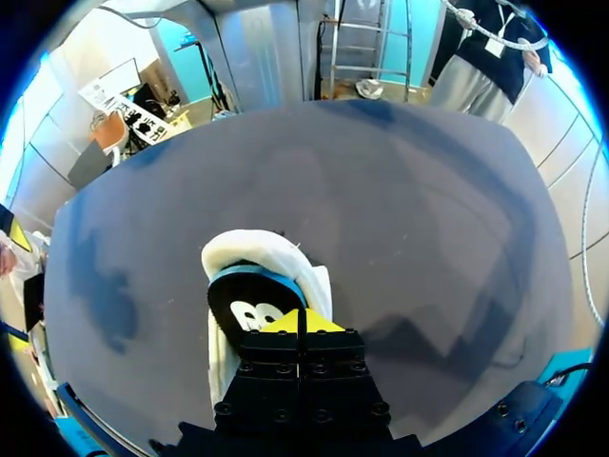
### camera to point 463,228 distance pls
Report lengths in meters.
0.208

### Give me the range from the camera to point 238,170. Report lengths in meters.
0.256

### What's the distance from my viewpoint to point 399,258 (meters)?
0.201

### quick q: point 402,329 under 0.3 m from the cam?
Yes

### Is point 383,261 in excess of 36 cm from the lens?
No

